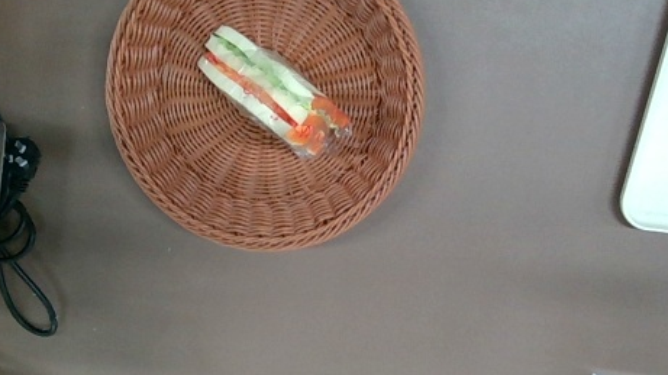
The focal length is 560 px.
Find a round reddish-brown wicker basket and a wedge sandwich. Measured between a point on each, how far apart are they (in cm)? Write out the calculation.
Round reddish-brown wicker basket: at (173, 175), depth ≈ 55.8 cm
Wedge sandwich: at (273, 93), depth ≈ 47.9 cm
Difference across the image ≈ 12.2 cm
Depth difference = 55.8 - 47.9 = 7.9 cm
Total distance = sqrt(difference across the image^2 + depth difference^2) = sqrt(12.2^2 + 7.9^2) = 14.5 cm
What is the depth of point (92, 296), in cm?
62.6
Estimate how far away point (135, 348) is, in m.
0.640
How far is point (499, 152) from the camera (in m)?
0.574
